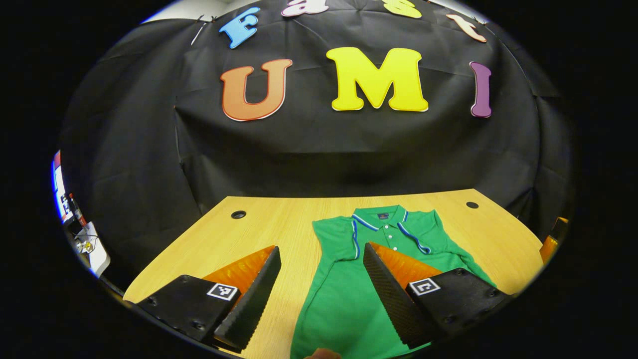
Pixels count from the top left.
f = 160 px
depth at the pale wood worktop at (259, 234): 14.3 inches
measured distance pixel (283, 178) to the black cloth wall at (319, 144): 7.6 inches
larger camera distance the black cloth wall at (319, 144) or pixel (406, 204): the black cloth wall at (319, 144)
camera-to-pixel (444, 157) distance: 17.9 inches
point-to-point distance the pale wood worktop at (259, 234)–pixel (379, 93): 23.5 inches
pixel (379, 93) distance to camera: 16.8 inches
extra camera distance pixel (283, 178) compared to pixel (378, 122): 4.7 inches
